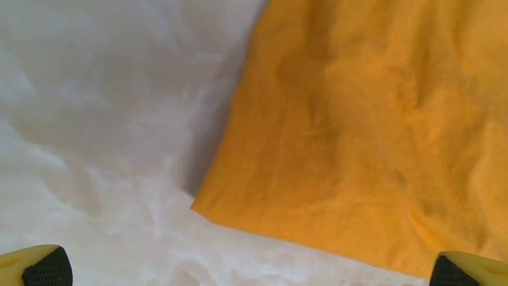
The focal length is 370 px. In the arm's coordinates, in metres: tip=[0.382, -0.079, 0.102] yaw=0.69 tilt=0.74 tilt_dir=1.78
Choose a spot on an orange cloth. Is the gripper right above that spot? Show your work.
Orange cloth: at (386, 143)
Going straight down, the gripper lands at: (180, 236)
Offset right in the picture ~ 0.113 m
Offset up in the picture ~ 0.049 m
Picture right, in the arm's axes = (cos(yaw), sin(yaw)) = (cos(0.69), sin(0.69)) = (0.771, 0.637)
Picture up, in the arm's axes = (-sin(yaw), cos(yaw)) = (-0.637, 0.771)
Move = offset right * picture right + offset up * picture up = 0.113 * (0.771, 0.637) + 0.049 * (-0.637, 0.771) = (0.056, 0.110) m
New position = tip + move = (0.382, -0.079) + (0.056, 0.110) = (0.438, 0.031) m
Length of the move = sqrt(0.056**2 + 0.110**2) = 0.123 m
Lined up (within 0.02 m)? 0.123 >= 0.02, so no
